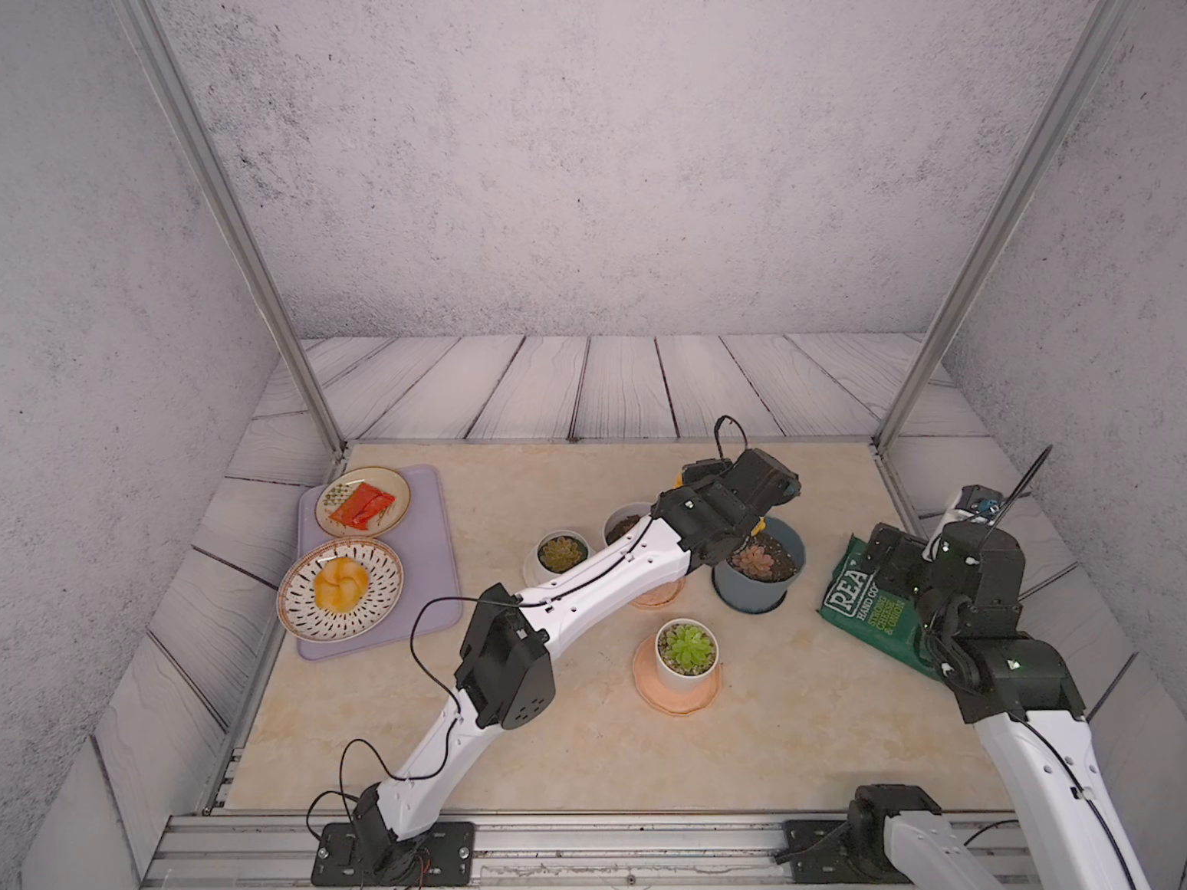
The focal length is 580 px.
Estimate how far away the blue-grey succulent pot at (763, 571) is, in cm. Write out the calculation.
Edge pixels: (726, 608), (800, 534)
True span ≈ 16.9 cm
Span in pixels = sqrt((800 - 726)^2 + (608 - 534)^2) = 105 px
Depth = focal length * true span / span in pixels = 580 * 16.9 / 105 = 93.4 cm
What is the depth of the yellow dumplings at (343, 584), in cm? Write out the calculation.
Edge pixels: (343, 556), (343, 613)
True span ≈ 9.7 cm
Span in pixels = 613 - 556 = 57 px
Depth = focal length * true span / span in pixels = 580 * 9.7 / 57 = 98.7 cm
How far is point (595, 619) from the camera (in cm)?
57.1
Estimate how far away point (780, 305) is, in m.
1.03
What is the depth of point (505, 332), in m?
1.07
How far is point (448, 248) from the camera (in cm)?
95.2
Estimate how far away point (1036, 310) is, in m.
0.86
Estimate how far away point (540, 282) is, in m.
1.00
